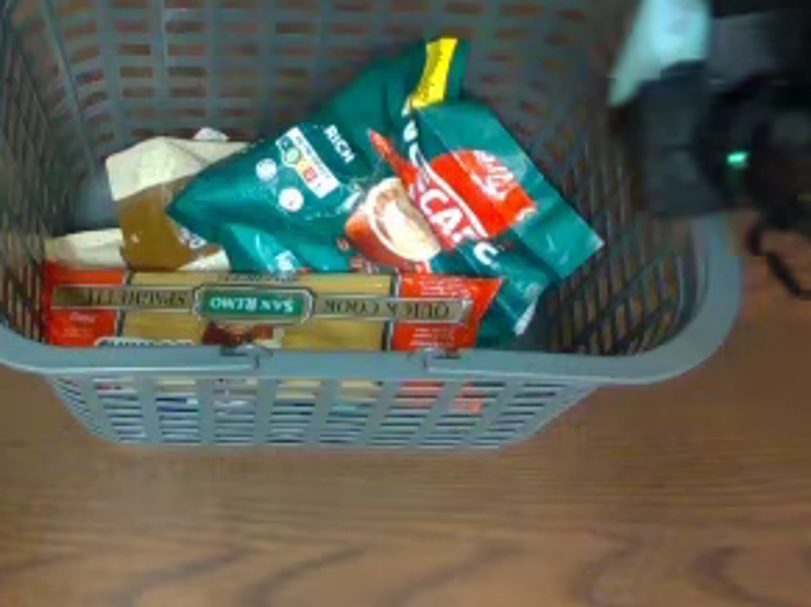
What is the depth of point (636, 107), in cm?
56.6
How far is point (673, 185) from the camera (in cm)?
58.1
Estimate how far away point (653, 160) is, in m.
0.58
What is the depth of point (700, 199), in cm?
58.6
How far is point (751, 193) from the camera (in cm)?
54.0
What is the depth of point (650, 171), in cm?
57.7
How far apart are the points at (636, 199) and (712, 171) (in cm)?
3.7
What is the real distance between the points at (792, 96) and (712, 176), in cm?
5.1
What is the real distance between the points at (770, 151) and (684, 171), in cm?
7.0
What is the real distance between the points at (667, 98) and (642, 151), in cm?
2.5
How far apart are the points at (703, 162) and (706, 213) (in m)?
0.03
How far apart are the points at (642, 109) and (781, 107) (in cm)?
6.4
